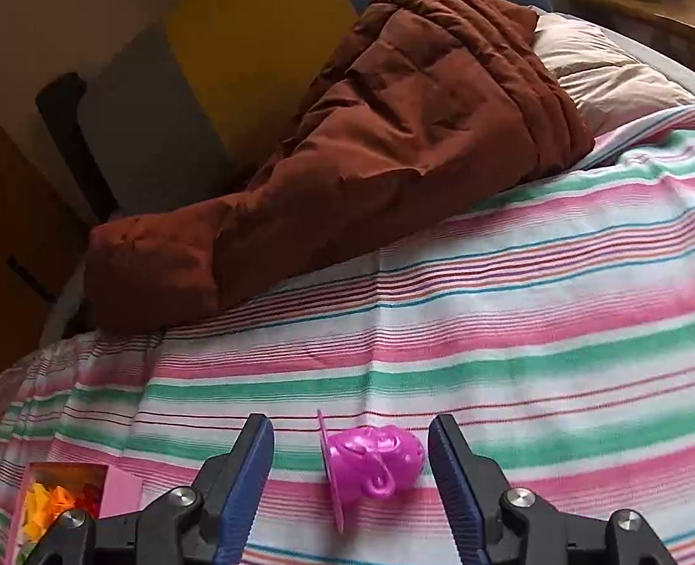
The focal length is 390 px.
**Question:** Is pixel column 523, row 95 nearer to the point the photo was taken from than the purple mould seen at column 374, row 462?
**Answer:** no

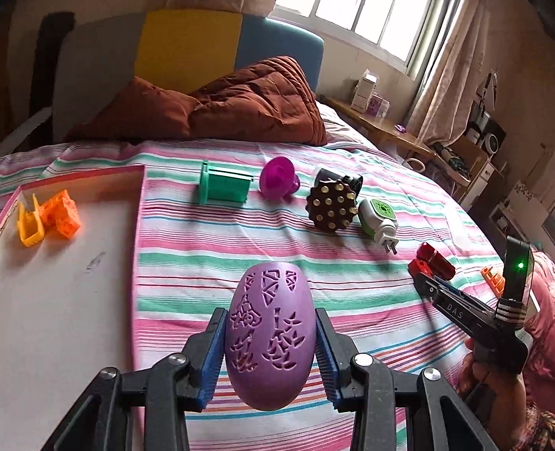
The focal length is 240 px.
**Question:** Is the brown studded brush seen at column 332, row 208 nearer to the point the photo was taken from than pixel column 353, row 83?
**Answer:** yes

